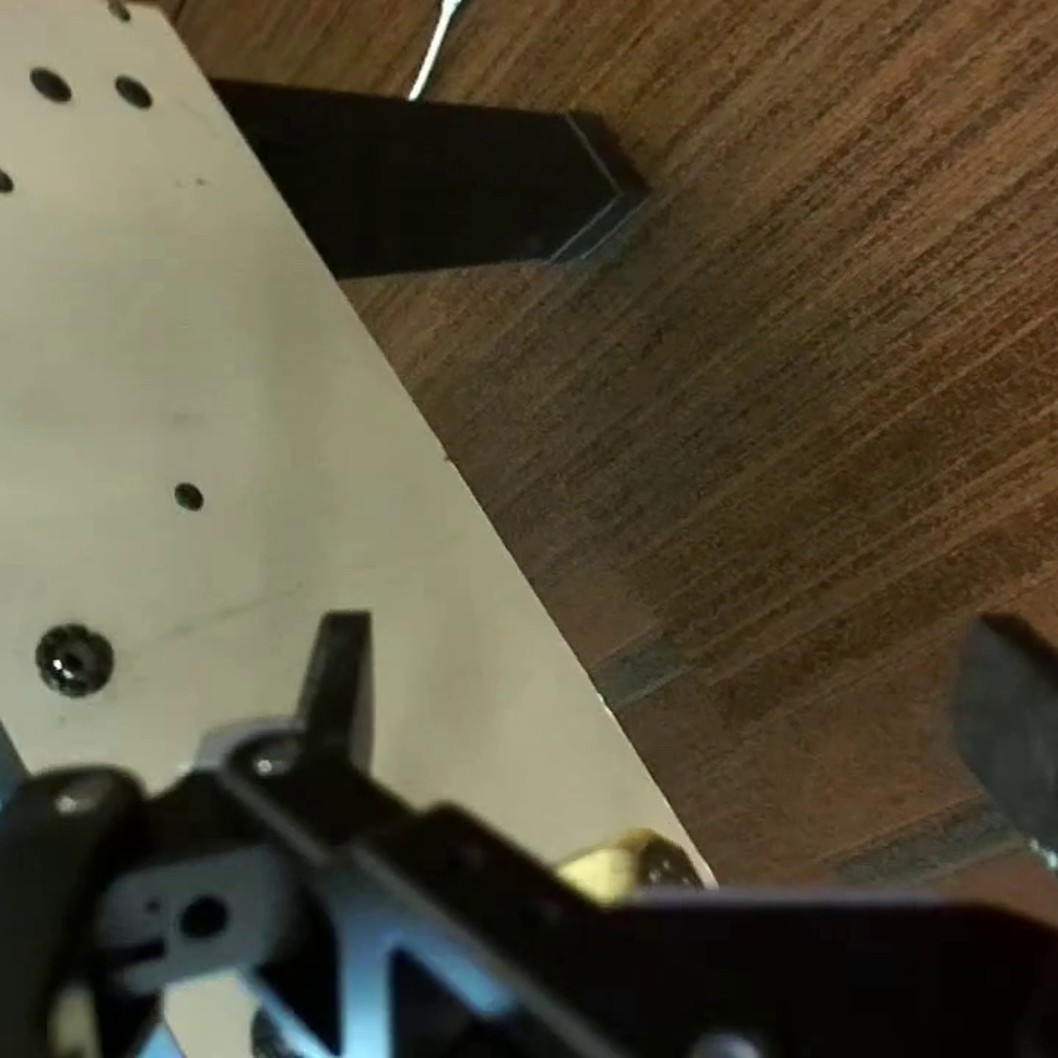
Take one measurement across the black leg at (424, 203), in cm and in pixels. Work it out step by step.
Physical size ≈ 13.2 cm
Edges: (419, 272), (433, 101)
Size in the image = √((433 − 419)² + (272 − 101)²) = 172 px
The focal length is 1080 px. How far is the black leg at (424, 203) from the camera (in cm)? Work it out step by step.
Distance from the camera = focal length × physical size ÷ size in the image = 1080 × 13.2 ÷ 172 = 82.9 cm
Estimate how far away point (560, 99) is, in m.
1.046
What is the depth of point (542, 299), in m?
1.106
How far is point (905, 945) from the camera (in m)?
0.091
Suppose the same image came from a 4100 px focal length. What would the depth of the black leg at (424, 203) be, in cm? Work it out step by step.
Distance from the camera = focal length × physical size ÷ size in the image = 4100 × 13.2 ÷ 172 = 314.7 cm
